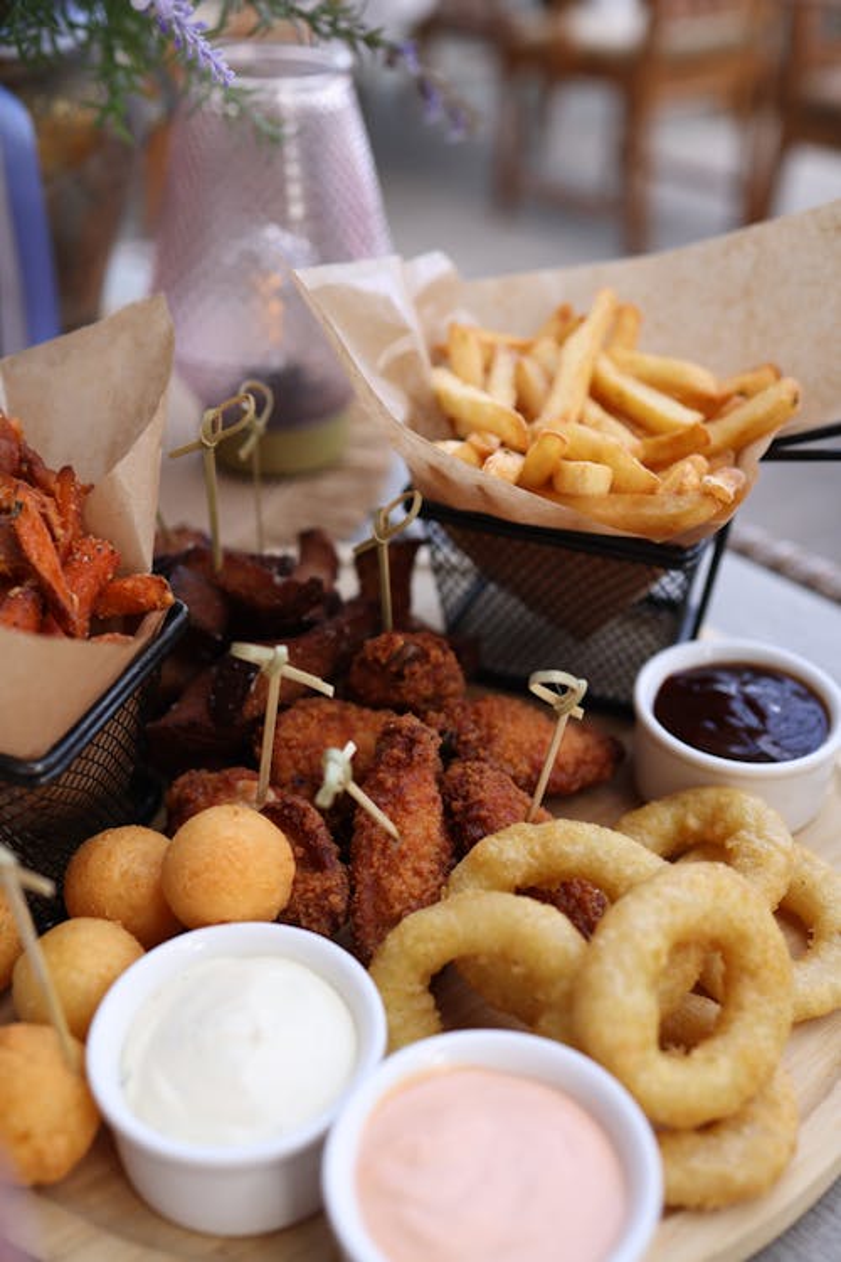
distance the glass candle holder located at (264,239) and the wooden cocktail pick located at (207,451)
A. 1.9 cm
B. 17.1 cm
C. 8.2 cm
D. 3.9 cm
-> B. 17.1 cm
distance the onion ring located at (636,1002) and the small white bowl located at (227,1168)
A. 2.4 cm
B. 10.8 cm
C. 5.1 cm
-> B. 10.8 cm
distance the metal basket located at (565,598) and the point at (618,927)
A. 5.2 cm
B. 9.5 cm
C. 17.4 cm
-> C. 17.4 cm
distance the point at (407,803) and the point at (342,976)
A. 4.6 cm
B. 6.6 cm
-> B. 6.6 cm
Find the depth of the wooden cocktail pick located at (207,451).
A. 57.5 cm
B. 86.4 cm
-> A. 57.5 cm
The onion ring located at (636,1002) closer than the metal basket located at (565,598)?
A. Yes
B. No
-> A. Yes
